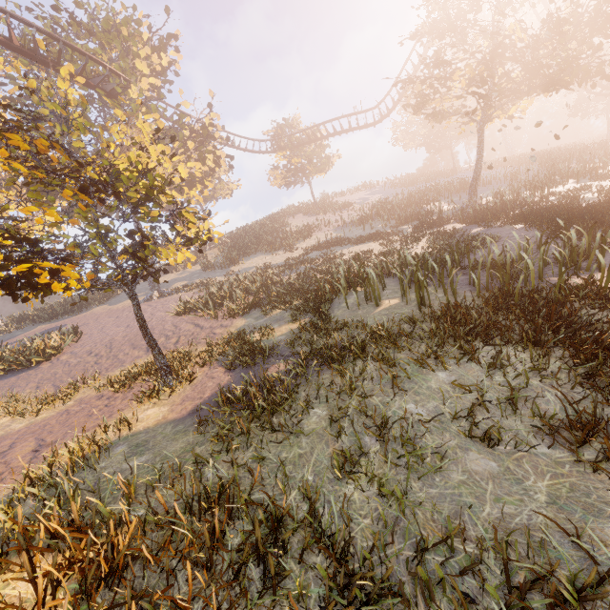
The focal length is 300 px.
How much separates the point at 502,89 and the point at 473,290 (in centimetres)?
1646

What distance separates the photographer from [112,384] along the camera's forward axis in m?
8.96

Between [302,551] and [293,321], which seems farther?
[293,321]

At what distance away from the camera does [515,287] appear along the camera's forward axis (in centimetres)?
707

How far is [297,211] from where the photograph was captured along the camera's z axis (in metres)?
46.0

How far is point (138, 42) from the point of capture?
859 inches

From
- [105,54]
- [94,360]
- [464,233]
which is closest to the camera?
[94,360]

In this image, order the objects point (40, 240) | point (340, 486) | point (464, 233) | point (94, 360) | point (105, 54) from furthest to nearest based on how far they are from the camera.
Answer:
point (105, 54) → point (464, 233) → point (94, 360) → point (40, 240) → point (340, 486)

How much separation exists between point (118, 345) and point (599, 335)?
1500 cm

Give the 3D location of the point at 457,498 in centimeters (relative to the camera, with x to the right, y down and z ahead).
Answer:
(159, 202, 319)

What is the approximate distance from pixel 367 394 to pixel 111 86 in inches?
912

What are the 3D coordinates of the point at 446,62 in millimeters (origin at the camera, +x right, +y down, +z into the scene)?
(7664, -13135, 16516)

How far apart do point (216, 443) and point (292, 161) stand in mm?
37308

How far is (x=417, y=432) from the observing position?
4117 mm

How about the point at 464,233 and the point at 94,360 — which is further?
the point at 464,233

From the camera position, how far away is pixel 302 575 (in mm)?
2451

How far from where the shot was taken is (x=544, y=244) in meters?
7.54

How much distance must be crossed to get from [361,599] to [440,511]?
121 cm

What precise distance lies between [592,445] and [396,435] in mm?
2274

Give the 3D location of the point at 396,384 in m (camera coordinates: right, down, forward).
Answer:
(1.45, 1.25, 4.81)

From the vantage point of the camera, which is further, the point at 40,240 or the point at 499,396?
the point at 40,240

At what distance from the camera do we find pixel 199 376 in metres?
7.89

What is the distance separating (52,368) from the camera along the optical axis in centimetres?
1205
